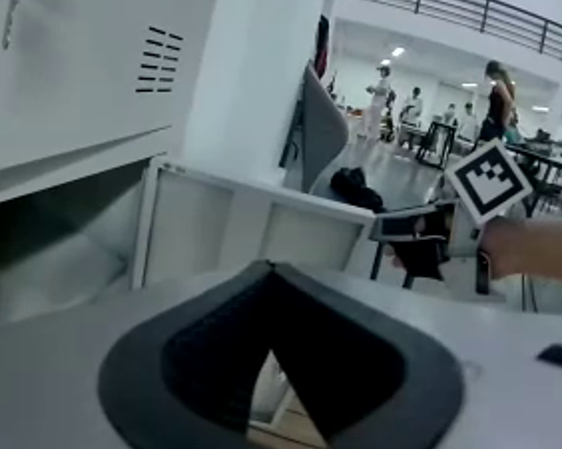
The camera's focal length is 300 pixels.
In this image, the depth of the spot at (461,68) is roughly 4.707m.
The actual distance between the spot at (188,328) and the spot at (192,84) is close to 0.319m.
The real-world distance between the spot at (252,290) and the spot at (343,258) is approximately 0.283m.
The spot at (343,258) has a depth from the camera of 0.371m.
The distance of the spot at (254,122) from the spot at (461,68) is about 6.042m.
